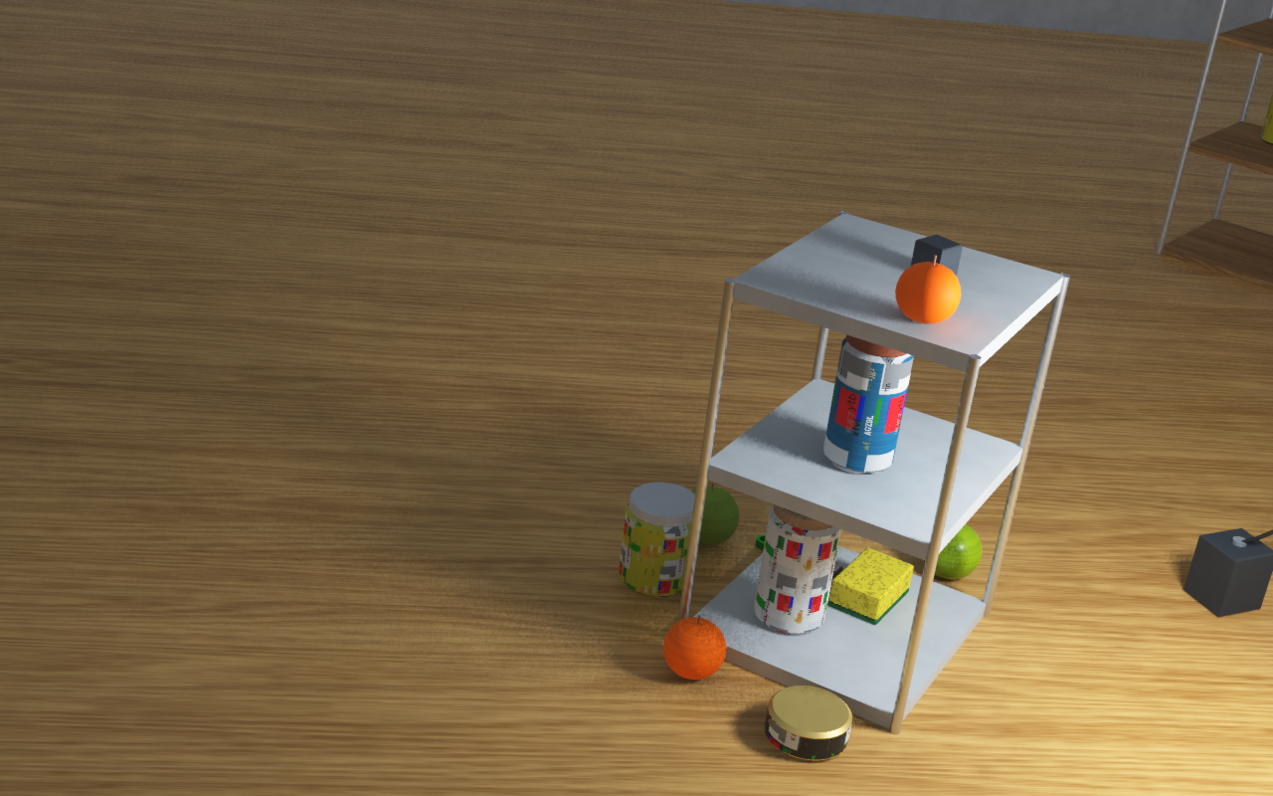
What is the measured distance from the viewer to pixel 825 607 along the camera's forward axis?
179.8 cm

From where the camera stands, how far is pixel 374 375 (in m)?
2.294

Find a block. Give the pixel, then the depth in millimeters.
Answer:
(939, 247), 1654 millimeters

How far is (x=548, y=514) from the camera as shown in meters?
2.002

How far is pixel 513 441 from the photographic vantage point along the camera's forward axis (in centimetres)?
216.3

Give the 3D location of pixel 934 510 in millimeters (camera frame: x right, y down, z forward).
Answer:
(299, 113, 1654)

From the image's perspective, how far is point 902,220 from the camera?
3132 millimetres

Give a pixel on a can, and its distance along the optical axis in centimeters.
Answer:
[808, 722], 162.4 centimeters

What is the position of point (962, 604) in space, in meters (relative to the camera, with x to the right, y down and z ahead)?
(0.372, 0.236, 1.884)

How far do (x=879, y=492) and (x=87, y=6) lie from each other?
113.97 inches

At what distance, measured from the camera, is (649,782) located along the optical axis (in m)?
1.571

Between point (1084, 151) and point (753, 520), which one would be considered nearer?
point (753, 520)

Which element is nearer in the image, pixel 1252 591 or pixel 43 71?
pixel 1252 591

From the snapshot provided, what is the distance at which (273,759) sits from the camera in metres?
1.543

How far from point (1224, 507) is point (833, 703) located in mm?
823

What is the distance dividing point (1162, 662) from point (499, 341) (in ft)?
3.467

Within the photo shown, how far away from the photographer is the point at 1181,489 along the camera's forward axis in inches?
88.35

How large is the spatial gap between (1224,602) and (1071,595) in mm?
176

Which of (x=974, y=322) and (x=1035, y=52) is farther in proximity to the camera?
(x=1035, y=52)
